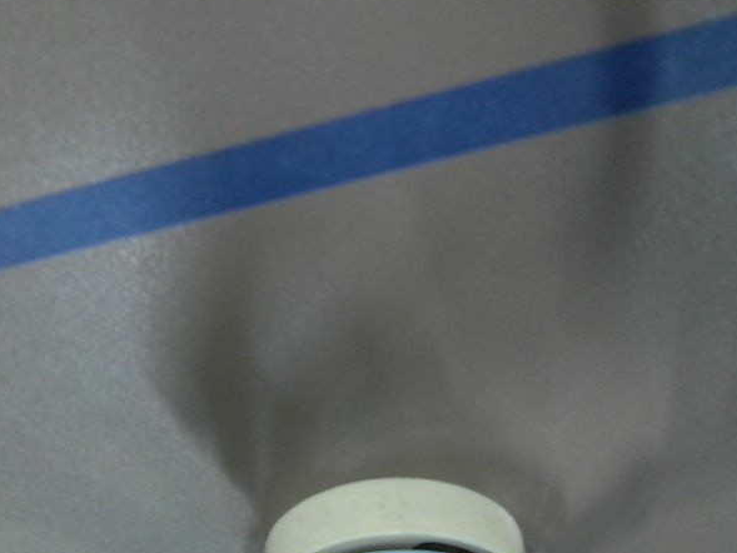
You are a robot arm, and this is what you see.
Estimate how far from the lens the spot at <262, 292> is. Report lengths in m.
The camera is 0.114 meters from the spot at <262, 292>.
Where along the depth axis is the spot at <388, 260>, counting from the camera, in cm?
Approximately 11.2 centimeters.
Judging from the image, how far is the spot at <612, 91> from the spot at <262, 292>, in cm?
The distance is about 7.2 centimeters.
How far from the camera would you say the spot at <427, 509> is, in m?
Close to 0.135 meters.
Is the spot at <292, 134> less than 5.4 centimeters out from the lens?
no
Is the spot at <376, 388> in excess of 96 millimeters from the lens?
yes
